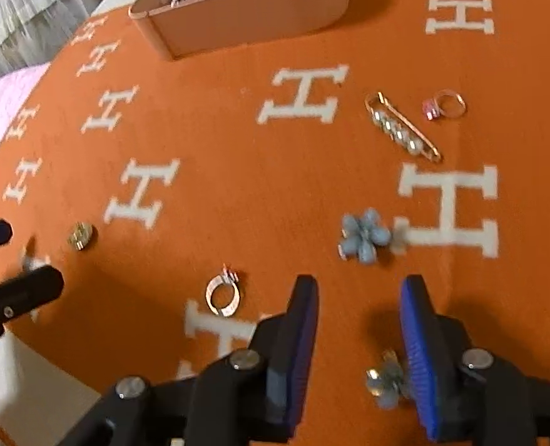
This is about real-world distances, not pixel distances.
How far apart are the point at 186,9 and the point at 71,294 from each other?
204mm

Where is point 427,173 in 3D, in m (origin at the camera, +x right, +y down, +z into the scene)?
(0.070, -0.022, 0.165)

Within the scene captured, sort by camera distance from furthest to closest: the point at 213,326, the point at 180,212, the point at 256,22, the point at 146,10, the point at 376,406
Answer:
the point at 146,10, the point at 256,22, the point at 180,212, the point at 213,326, the point at 376,406

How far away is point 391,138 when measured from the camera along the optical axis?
0.590 feet

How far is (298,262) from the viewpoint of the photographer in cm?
16.9

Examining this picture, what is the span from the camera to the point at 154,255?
200 millimetres

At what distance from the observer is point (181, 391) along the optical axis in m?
0.082

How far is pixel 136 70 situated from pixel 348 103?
0.204m

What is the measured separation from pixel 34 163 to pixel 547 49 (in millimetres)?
415

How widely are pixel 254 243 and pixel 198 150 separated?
76 millimetres

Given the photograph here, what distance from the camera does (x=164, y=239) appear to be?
203 mm

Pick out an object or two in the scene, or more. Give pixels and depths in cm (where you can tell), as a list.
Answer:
- pink tray (257, 17): 23.6 cm
- pearl hairpin (402, 127): 17.5 cm
- larger blue flower (365, 235): 15.1 cm
- pink-stone ring (445, 104)

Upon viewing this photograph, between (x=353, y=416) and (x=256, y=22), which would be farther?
(x=256, y=22)

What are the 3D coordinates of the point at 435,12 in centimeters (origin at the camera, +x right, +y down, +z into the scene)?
(10.4, -14.3, 21.3)

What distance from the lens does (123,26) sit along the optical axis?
36.9 centimetres

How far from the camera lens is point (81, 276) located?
0.216 metres

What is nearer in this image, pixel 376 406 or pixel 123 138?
pixel 376 406

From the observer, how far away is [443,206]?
0.507 ft
